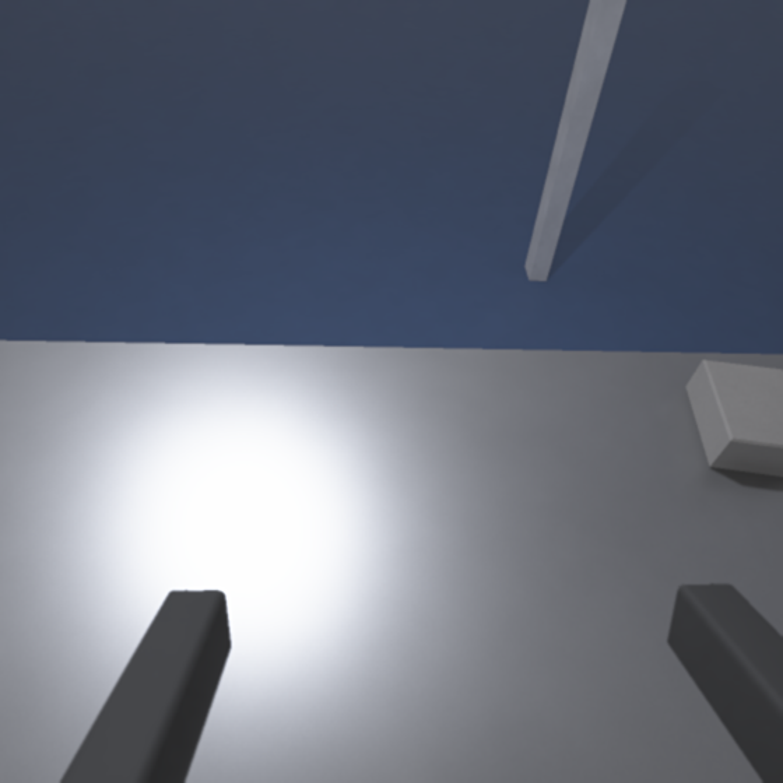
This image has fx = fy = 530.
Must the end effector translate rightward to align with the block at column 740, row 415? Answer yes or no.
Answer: yes
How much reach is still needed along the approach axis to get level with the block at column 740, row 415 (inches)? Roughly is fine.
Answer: roughly 4 inches
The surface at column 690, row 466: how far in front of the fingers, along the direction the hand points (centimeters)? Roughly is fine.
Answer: roughly 10 centimeters
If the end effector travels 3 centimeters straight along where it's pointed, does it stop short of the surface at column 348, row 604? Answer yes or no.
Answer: yes
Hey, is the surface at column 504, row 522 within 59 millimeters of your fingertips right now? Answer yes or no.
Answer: no
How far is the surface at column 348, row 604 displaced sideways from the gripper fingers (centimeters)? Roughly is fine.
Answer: left: 2 centimeters
